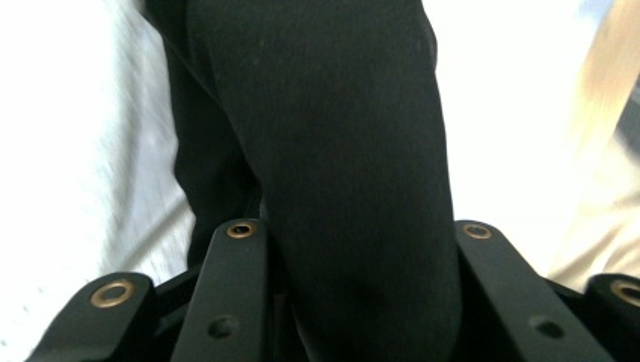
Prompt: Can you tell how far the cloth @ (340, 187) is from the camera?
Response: 2.6 inches

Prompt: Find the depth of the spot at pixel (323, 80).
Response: 2.6 inches

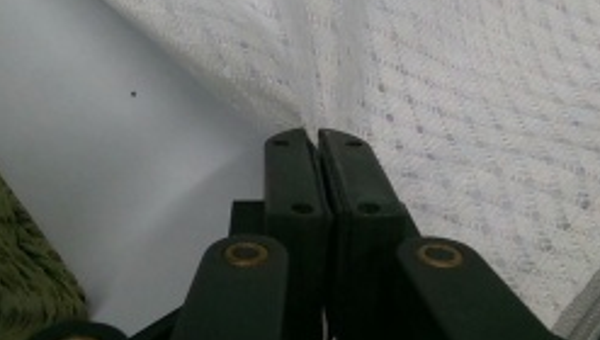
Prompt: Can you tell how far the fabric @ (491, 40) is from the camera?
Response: 5.5 inches

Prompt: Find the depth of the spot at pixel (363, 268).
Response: 3.2 inches

